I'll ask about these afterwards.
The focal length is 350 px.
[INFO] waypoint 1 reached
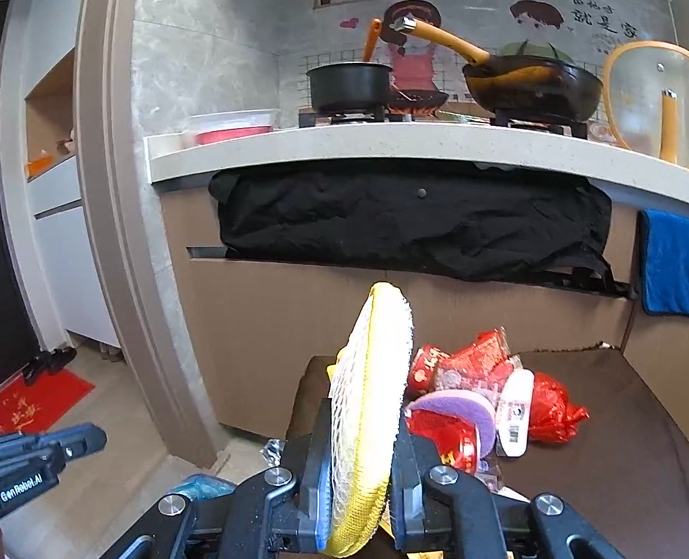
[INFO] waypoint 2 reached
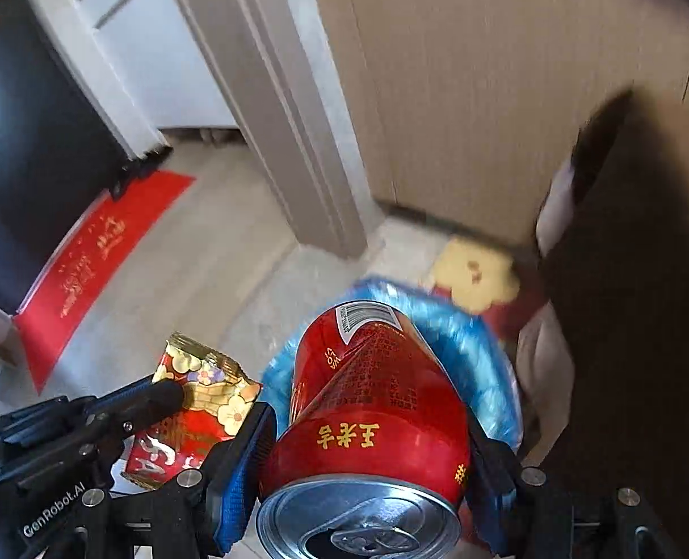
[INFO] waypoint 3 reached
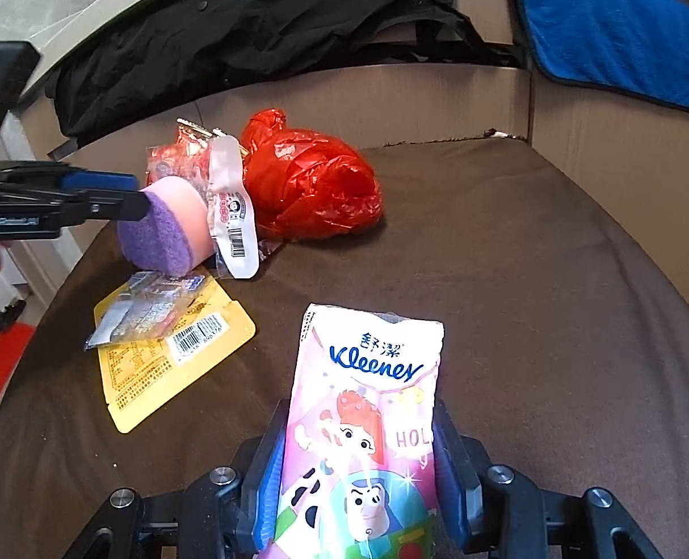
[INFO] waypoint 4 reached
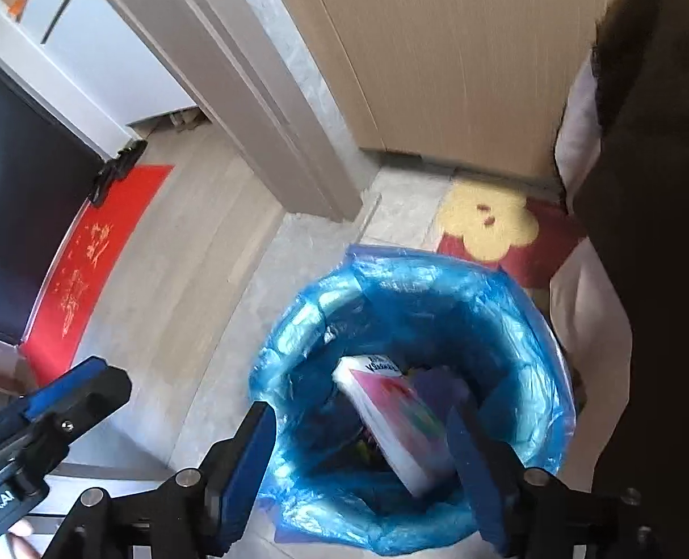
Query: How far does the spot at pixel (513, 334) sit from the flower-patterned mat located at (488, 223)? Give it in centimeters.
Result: 41.1 cm
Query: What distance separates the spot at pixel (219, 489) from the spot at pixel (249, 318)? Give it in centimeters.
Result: 61.6 cm
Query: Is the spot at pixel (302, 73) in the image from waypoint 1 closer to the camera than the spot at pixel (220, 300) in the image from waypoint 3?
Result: no
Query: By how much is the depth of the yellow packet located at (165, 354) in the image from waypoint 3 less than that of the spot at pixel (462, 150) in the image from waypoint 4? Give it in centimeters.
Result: 35.0 cm
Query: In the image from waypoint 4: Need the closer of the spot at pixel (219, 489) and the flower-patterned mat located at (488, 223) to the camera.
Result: the spot at pixel (219, 489)
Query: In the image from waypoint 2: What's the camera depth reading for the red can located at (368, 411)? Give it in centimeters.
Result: 8.4 cm
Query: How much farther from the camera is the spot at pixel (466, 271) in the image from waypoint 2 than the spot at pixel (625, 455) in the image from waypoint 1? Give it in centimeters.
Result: 42.3 cm
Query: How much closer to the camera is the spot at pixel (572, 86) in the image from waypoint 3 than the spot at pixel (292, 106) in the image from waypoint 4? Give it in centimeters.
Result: 17.2 cm
